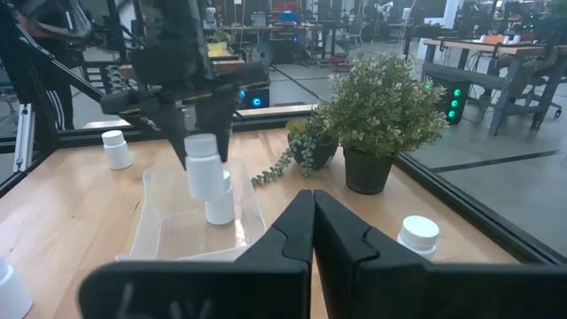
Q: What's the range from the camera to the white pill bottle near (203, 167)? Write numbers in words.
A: twelve inches
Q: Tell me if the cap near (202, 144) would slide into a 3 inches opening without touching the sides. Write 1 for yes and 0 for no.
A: 1
